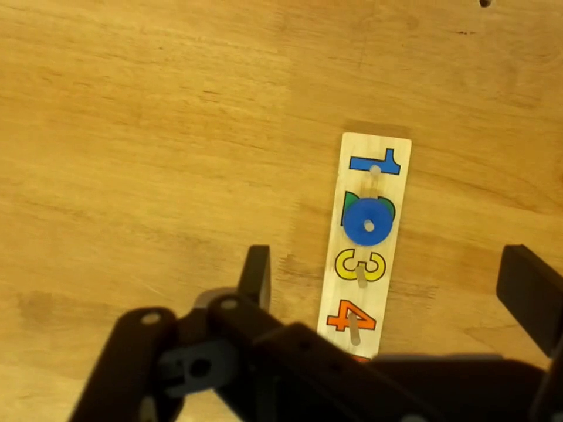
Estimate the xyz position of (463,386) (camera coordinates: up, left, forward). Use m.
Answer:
(-0.036, -0.037, 0.085)

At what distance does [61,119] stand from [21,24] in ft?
0.246

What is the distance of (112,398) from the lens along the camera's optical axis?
83mm

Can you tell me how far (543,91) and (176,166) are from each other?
29.5 centimetres

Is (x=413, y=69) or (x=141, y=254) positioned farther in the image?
(x=141, y=254)

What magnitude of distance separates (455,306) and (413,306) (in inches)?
1.39

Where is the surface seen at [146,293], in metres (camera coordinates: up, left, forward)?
(-0.071, 0.115, 0.379)

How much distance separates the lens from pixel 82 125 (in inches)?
14.03

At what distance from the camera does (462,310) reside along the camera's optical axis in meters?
0.357

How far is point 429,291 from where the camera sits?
0.357m

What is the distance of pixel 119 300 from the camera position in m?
0.382

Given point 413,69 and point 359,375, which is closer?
point 359,375

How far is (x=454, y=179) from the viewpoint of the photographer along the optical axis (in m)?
0.337

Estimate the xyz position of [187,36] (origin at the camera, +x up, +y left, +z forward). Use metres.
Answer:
(0.134, 0.071, 0.336)

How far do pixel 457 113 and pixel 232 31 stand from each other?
0.185m

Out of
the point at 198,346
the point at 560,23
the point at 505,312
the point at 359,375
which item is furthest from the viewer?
the point at 505,312

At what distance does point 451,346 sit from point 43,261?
359 millimetres

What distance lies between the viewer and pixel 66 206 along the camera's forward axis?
0.371m

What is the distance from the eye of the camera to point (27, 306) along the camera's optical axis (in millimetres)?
392

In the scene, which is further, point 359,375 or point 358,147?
point 358,147

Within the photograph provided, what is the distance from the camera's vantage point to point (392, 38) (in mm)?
322

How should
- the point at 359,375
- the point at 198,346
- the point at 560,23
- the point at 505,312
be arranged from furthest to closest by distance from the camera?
the point at 505,312 → the point at 560,23 → the point at 198,346 → the point at 359,375

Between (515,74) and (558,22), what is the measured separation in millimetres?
47
